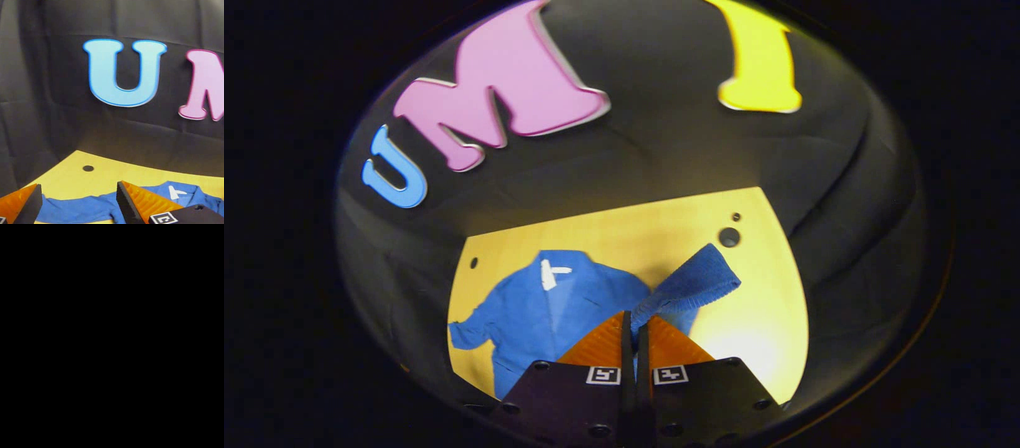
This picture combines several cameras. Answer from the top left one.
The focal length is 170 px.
Question: Please compare the tabletop at (76, 176) and the spot at (5, 222) and say which is nearer to the camera.
Answer: The spot at (5, 222).

Question: Depth reading at the spot at (95, 177)?
Answer: 66.5 cm.

Question: depth from camera for the spot at (197, 178)
Answer: 73.2 cm.

Question: Work out whether the spot at (141, 124) or the spot at (107, 31) is the more distant one.
Answer: The spot at (141, 124).

Question: What's the distance from my viewpoint to the spot at (109, 35)?
Answer: 64.3 cm.

Question: In this picture, how far from the camera is the spot at (152, 99)?
Answer: 69.6 cm.

